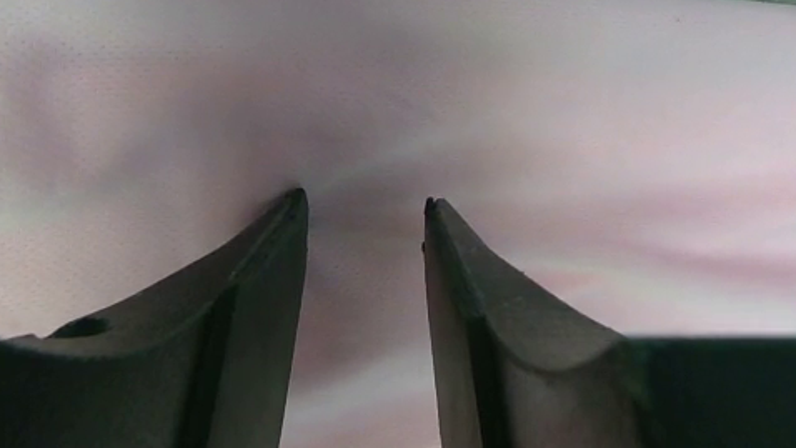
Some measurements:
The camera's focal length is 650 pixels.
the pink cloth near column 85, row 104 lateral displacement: 5 cm to the left
